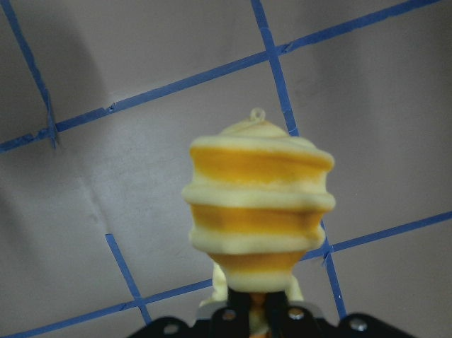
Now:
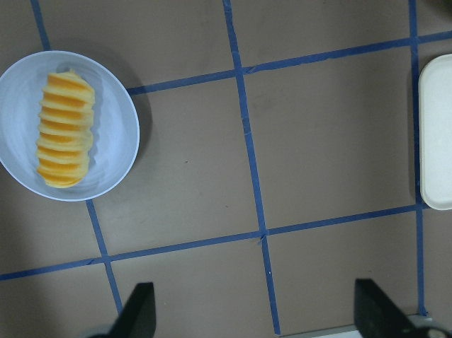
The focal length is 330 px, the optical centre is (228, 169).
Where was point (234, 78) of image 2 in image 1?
[267, 62]
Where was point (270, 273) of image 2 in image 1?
[340, 297]
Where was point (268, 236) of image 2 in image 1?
[332, 253]
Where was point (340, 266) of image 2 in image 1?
[428, 279]
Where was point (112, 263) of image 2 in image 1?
[147, 306]
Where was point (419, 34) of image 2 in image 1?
out of view
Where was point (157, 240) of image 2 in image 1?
[197, 273]
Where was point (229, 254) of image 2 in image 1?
hidden
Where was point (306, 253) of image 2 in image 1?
[383, 268]
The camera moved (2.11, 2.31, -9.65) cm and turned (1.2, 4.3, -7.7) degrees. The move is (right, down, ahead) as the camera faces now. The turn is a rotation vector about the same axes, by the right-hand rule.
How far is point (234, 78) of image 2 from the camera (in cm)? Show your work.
In image 1: (267, 62)
Lens distortion: small
Corrected for the turn = (267, 62) rotated by (-1.2, -4.3, 7.7) degrees = (255, 75)
Disparity in x = 255 − 234 = 21 px
Pixels from centre = 255 − 228 = 27 px
Depth = (focal length × move right − pixels from centre × move ahead) / disparity = (330 × 2.11 − 27 × (-9.65)) / 21 = (696.3 − (-260.55)) / 21 = 956.85 / 21 = 45.6 cm
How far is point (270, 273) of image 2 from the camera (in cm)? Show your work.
In image 1: (340, 297)
Lens distortion: small
Corrected for the turn = (340, 297) rotated by (-1.2, -4.3, 7.7) degrees = (296, 314)
Disparity in y = 314 − 273 = 41 px
Pixels from centre = 314 − 169 = 145 px
Depth = (focal length × move down − pixels from centre × move ahead) / disparity = (330 × 2.31 − 145 × (-9.65)) / 41 = (762.3 − (-1399.25)) / 41 = 2161.55 / 41 = 52.7 cm
